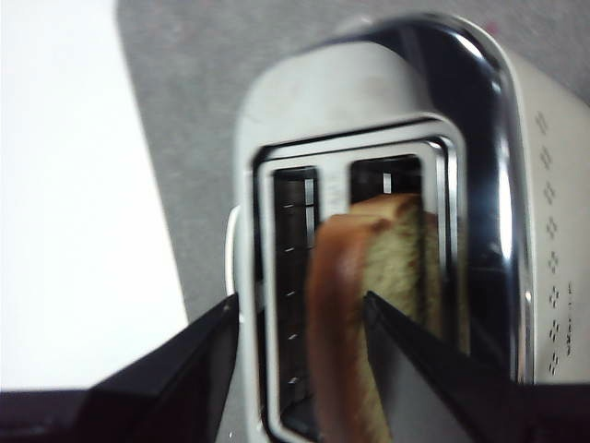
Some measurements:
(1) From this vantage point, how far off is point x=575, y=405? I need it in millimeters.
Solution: 53 mm
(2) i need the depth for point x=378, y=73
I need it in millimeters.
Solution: 173 mm
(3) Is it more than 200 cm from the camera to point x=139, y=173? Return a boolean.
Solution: false
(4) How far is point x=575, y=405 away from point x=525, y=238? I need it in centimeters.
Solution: 10.5 cm
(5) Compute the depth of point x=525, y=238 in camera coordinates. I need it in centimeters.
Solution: 14.7 cm
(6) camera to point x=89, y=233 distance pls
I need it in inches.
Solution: 23.4 in
